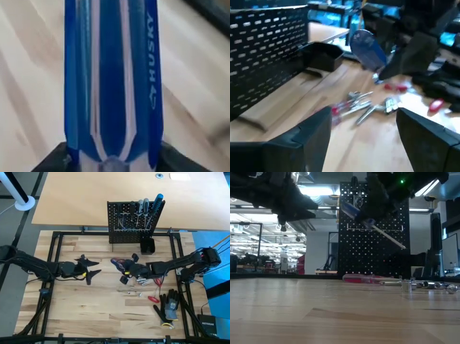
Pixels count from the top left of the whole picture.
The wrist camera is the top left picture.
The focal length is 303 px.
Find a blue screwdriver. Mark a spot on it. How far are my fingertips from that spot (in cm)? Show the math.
Where the fingertips would meet: at (109, 157), depth: about 10.9 cm
Blue screwdriver: at (109, 62), depth: about 8.0 cm
Ahead = object depth - fingertip depth = 8.0 - 10.9 = -2.9 cm
Right of the fingertips: about -0.3 cm
Down from the fingertips: about -3.0 cm
Distance = sqrt(ahead^2 + right^2 + down^2) = sqrt((-2.9)^2 + (-0.3)^2 + (-3.0)^2) = 4.2 cm
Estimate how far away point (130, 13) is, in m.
0.082
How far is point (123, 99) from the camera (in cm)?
8.0
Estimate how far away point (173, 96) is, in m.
0.353
